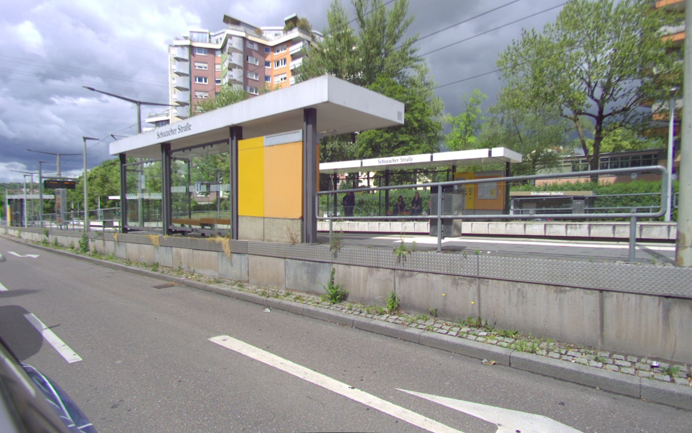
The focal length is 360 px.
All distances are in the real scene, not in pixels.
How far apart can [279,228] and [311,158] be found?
4.84 feet

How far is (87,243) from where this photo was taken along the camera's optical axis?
15.2 m

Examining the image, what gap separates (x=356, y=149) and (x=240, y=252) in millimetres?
30079

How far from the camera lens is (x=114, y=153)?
12395 millimetres

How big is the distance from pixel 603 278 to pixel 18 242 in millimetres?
33834

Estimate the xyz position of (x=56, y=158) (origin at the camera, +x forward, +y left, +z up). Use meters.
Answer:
(45.71, 36.07, 7.05)

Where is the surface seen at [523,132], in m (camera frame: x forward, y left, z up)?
(34.81, -17.75, 7.75)

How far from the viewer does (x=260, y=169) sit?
7.12 m

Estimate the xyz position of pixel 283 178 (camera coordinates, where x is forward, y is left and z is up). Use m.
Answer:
(6.65, 1.05, 0.67)

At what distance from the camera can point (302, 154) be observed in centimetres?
634

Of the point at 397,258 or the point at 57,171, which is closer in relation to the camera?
the point at 397,258

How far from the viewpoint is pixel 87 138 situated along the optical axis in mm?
15849

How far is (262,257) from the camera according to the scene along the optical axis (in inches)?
277

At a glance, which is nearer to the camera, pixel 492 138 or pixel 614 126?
pixel 614 126

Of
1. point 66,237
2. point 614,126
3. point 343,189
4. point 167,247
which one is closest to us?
point 343,189

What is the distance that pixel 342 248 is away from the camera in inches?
222

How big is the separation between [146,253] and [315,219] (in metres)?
7.30

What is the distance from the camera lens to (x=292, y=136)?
6463 millimetres

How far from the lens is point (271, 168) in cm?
688

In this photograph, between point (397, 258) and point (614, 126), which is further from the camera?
point (614, 126)

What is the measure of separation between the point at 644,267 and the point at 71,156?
58.4 m

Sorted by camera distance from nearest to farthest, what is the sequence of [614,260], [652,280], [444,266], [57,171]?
[652,280]
[614,260]
[444,266]
[57,171]

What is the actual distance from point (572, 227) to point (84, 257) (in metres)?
17.3
